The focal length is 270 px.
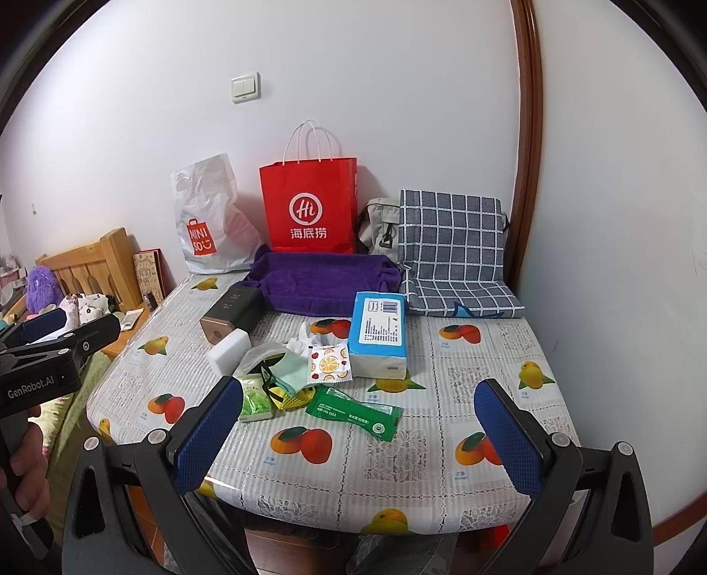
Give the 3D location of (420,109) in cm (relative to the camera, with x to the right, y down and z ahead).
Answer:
(16.4, -51.1, 58.6)

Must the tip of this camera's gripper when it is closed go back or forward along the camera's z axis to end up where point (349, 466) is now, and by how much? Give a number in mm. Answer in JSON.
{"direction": "forward", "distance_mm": 167}

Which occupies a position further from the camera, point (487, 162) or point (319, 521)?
point (487, 162)

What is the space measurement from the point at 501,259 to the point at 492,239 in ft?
0.19

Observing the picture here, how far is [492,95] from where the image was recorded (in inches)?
20.83

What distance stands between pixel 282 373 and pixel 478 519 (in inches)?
13.27

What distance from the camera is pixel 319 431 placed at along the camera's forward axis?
339 mm

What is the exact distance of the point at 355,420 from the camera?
13.47 inches

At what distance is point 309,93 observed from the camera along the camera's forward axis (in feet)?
1.88

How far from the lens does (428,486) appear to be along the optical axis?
26.6 cm

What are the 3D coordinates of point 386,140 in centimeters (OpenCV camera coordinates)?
(7.3, -43.3, 64.3)

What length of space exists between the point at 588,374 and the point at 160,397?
0.83 meters

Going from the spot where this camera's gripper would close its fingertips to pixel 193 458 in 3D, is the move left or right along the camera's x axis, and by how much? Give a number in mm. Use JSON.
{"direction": "left", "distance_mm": 53}

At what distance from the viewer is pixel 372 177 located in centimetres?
70.5

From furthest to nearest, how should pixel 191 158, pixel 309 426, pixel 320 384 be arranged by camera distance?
pixel 191 158, pixel 320 384, pixel 309 426

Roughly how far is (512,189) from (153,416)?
102.3 centimetres

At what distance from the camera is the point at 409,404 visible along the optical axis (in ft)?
1.22

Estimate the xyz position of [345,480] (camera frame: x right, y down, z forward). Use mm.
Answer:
(-16, 218, 279)

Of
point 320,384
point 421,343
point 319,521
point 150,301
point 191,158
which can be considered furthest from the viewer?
point 150,301

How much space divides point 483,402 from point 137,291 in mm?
1275

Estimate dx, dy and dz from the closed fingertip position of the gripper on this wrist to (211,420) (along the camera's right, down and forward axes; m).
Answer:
(-0.053, 0.005, -0.051)

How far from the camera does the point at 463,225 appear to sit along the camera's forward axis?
0.60 meters

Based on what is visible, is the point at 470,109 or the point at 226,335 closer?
the point at 226,335

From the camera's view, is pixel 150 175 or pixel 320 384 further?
pixel 150 175

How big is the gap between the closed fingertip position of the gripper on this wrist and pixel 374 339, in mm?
279

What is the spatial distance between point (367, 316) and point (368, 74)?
629 millimetres

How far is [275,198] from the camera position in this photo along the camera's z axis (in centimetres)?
63.3
